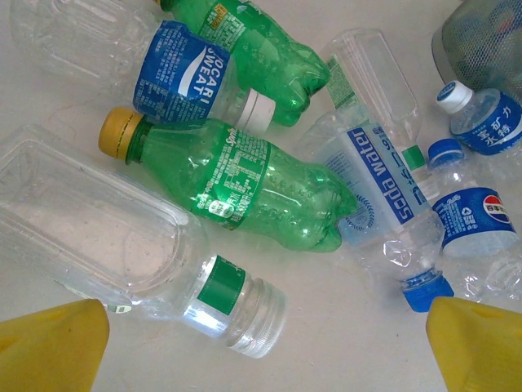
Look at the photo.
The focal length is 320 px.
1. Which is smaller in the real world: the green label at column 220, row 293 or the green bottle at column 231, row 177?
the green label
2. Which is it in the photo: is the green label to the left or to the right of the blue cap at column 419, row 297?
left
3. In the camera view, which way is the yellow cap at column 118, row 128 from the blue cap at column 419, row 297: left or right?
left
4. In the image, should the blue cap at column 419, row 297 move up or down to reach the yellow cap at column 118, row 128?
up
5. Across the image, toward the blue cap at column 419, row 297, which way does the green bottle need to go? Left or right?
right
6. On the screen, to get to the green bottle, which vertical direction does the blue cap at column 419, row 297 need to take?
up
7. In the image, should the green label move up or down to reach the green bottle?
up
